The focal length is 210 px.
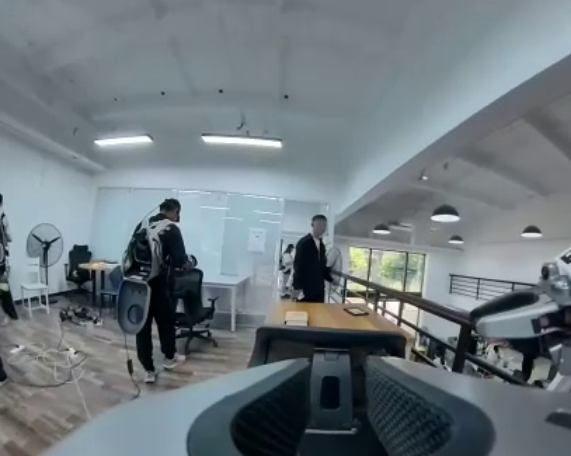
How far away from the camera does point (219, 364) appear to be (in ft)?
6.93

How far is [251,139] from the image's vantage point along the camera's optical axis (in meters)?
3.15

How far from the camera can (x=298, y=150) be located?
4482mm

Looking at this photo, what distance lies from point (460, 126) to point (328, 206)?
3.36 metres

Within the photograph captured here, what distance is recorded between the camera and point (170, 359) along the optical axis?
1.98 m

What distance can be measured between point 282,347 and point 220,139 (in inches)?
131.85

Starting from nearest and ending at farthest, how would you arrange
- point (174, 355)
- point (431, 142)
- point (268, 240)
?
point (431, 142)
point (174, 355)
point (268, 240)

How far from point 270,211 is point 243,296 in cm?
175.9

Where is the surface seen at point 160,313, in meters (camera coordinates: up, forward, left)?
(-0.810, 1.986, 1.301)

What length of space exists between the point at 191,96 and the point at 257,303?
3.93m

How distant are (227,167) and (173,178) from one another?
117.0cm

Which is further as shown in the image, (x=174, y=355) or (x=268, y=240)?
(x=268, y=240)

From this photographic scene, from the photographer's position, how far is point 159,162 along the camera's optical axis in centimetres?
443.8

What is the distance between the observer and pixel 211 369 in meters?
1.98

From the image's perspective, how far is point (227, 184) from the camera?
4395 mm

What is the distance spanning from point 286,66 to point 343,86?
0.85m

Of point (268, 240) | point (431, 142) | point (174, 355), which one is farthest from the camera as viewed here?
point (268, 240)

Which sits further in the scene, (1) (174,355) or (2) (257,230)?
(2) (257,230)

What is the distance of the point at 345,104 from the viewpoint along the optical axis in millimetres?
3191

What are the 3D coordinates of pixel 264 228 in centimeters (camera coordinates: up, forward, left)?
(0.4, 425.8, 41.4)

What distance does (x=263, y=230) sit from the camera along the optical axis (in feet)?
13.94

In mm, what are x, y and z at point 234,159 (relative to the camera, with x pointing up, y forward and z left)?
(1421, 4473, 1062)
